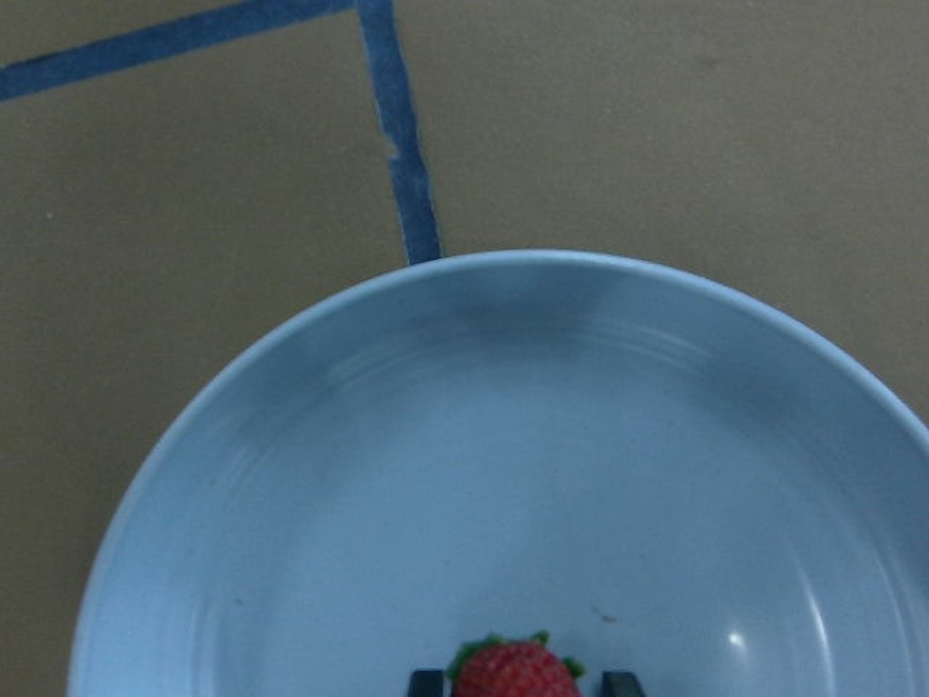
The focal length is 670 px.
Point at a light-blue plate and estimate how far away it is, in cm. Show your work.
Position in the image: (601, 450)
Opposite edges: (499, 253), (499, 630)
Apparent size = 630 - 253 = 377 px
Actual size ≈ 8.7 cm
Distance = focal length × actual size / apparent size = 670 × 8.7 / 377 = 15.5 cm
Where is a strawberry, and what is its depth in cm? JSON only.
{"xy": [495, 667], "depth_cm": 14.3}
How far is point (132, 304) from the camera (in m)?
0.175
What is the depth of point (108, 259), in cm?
17.7
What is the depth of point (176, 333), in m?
0.174
